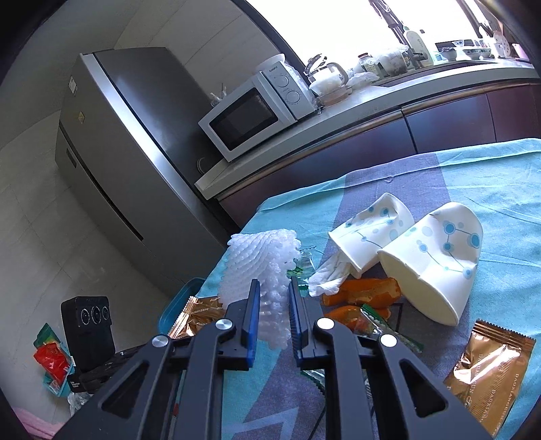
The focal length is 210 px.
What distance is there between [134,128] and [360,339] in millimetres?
864

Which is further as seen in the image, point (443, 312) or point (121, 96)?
point (121, 96)

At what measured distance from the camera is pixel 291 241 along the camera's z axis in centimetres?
15.1

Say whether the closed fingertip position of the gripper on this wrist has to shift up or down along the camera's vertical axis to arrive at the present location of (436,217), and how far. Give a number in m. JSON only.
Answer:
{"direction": "up", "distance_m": 0.050}

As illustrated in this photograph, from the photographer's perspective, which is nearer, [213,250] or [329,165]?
[329,165]

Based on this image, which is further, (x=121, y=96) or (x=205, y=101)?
(x=205, y=101)

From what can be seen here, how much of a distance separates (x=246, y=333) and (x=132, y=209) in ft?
3.342

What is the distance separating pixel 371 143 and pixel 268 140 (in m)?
0.421

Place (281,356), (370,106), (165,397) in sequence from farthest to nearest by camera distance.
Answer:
(370,106)
(281,356)
(165,397)

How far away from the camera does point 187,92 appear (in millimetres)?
860

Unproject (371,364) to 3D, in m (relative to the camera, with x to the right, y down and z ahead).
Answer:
(0.038, 0.050, 0.062)

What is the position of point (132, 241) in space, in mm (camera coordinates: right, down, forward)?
(-820, 39, 1019)

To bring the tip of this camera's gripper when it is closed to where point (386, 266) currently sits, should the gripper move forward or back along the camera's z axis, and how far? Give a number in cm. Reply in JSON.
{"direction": "forward", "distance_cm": 2.1}

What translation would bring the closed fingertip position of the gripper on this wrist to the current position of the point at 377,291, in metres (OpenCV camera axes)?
(0.085, 0.010, 0.020)

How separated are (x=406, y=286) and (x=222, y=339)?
0.135m

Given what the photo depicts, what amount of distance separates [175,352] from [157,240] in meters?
1.020

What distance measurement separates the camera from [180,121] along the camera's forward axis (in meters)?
0.780

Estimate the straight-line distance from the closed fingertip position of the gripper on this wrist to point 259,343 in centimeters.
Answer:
11.1

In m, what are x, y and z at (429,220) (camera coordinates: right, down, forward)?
(0.126, -0.011, 0.132)

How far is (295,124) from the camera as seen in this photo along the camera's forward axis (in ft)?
2.449

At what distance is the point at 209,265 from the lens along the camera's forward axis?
93.1 centimetres

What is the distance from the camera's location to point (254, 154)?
0.669 meters

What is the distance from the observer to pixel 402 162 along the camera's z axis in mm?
272

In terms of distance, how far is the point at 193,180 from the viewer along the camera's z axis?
2.533 ft

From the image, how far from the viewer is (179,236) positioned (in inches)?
33.45

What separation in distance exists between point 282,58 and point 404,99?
1.873ft

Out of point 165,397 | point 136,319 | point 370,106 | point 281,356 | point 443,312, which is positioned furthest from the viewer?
point 136,319
